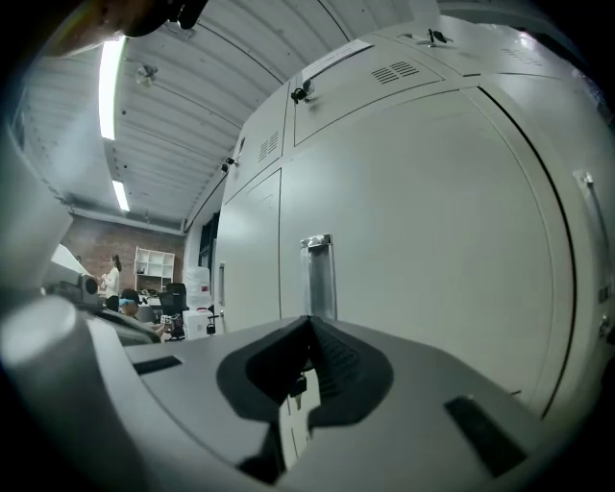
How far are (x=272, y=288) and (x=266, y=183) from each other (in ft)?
0.636

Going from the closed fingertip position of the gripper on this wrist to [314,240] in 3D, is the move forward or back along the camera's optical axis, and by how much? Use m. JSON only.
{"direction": "forward", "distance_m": 0.062}

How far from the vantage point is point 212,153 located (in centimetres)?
165.8

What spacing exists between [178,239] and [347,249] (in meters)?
5.032

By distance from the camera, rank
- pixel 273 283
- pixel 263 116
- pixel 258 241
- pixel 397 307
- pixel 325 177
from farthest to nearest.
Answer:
pixel 263 116, pixel 258 241, pixel 273 283, pixel 325 177, pixel 397 307

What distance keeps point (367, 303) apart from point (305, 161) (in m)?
0.205

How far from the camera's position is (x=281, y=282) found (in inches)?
7.63

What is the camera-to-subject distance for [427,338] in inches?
3.37

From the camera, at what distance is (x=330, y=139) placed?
0.179 meters

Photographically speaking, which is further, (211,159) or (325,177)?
(211,159)

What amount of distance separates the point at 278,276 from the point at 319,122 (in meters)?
0.256

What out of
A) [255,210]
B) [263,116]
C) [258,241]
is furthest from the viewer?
[263,116]

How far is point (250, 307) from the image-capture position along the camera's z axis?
0.764 ft

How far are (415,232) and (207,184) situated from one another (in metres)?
3.194

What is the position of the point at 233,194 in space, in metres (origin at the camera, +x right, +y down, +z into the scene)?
(-0.217, -0.143, 0.366)

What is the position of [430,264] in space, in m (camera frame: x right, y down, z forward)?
(0.095, 0.015, 0.095)

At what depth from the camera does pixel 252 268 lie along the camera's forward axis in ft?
0.797

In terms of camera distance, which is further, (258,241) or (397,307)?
(258,241)

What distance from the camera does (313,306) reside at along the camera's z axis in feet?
0.511

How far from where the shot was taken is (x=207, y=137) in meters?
1.388

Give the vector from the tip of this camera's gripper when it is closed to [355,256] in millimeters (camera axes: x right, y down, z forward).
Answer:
(50, -43, 30)

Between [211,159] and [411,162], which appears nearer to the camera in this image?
[411,162]

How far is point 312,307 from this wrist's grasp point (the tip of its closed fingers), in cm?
5.3

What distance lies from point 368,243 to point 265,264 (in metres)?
0.157

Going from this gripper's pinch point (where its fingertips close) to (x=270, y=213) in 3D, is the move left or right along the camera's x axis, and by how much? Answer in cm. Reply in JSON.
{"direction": "left", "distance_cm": 6.0}

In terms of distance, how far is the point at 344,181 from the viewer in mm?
156

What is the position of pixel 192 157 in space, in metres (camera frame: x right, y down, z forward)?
(-1.764, -1.323, 1.612)
